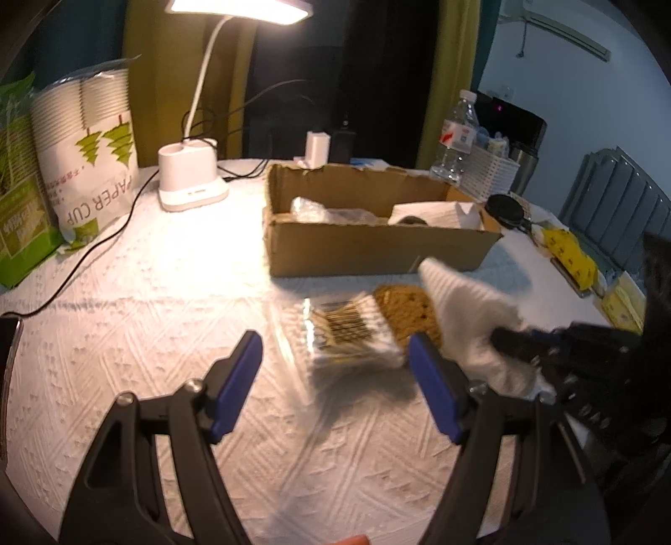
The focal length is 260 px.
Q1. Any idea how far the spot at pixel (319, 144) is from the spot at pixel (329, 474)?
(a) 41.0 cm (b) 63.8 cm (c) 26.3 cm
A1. a

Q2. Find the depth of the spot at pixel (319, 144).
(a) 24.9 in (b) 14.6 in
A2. b

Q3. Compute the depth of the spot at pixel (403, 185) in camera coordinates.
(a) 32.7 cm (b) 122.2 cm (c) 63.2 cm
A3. a

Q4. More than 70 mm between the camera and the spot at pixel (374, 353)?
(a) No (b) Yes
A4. b

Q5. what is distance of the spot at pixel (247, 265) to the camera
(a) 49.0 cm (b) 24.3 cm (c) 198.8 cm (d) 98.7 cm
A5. b

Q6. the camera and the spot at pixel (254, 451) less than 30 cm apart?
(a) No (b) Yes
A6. b

